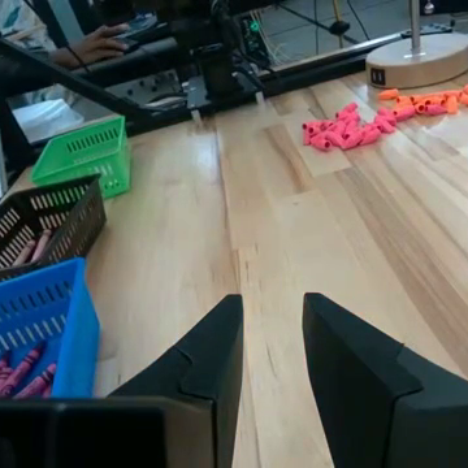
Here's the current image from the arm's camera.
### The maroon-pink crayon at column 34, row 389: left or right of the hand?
left

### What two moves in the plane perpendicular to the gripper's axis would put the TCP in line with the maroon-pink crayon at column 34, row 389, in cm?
left 14.8, down 14.0

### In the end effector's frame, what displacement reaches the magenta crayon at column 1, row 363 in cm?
left 18.6, down 14.1, forward 16.2

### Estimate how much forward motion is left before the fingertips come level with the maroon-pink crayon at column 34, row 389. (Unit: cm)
13.3

